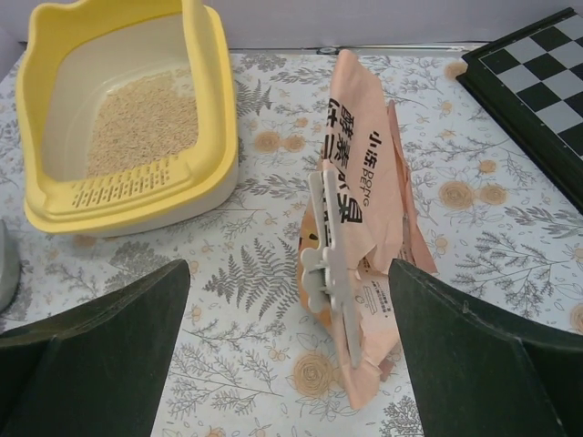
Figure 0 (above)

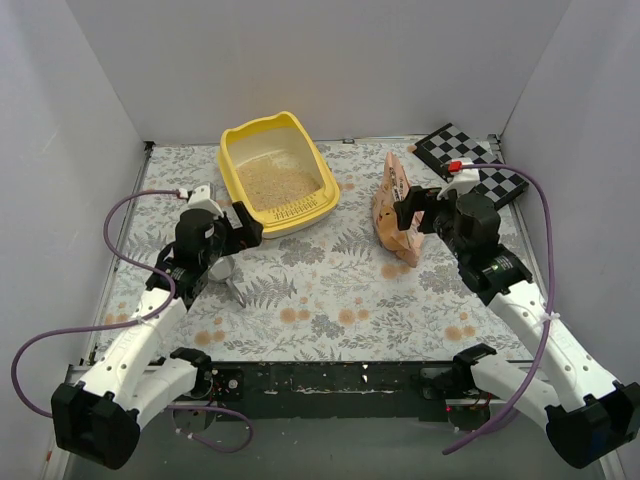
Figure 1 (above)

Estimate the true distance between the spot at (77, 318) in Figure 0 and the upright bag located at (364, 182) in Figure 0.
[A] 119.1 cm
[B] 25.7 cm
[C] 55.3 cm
B
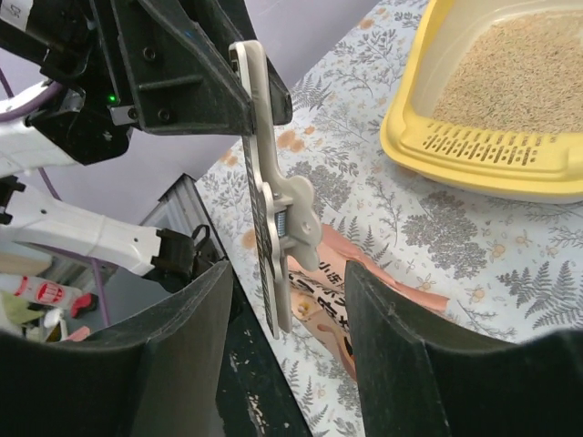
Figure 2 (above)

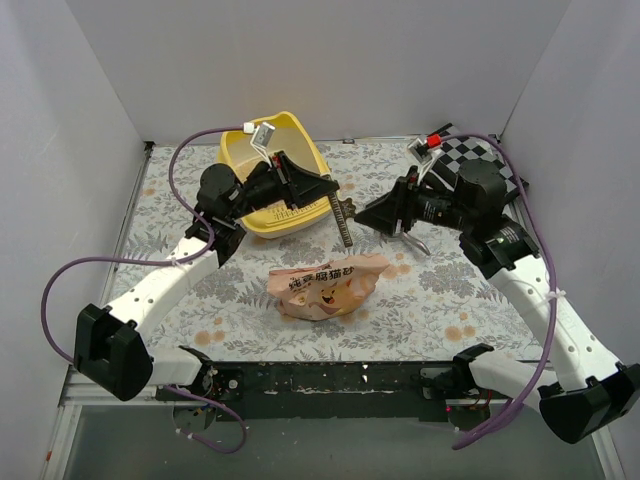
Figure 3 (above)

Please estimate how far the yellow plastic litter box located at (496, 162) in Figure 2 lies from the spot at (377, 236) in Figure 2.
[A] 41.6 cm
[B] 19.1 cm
B
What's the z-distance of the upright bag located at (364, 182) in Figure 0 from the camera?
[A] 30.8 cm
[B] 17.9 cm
A
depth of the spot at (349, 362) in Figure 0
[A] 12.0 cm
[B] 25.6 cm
B
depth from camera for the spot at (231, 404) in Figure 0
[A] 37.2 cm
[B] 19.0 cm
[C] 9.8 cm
A
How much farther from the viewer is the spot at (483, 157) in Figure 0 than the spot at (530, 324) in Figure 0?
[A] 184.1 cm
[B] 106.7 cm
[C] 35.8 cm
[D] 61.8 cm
C
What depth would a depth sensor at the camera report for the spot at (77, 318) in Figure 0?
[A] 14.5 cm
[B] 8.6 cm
B
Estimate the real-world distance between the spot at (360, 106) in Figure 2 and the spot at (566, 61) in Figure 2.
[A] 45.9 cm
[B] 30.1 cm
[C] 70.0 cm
B
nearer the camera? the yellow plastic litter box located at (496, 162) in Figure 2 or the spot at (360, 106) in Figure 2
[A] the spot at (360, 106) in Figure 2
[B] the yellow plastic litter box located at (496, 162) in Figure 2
B
